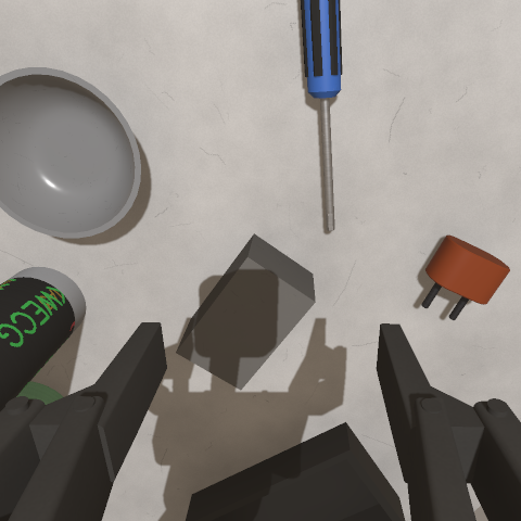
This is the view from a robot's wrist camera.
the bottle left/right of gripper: left
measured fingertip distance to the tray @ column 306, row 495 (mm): 239
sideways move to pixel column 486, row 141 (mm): 109 to the right
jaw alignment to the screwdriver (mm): 20 to the right and 79 up
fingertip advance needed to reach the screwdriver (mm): 106
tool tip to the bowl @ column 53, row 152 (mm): 173
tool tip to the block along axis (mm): 83
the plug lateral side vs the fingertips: right
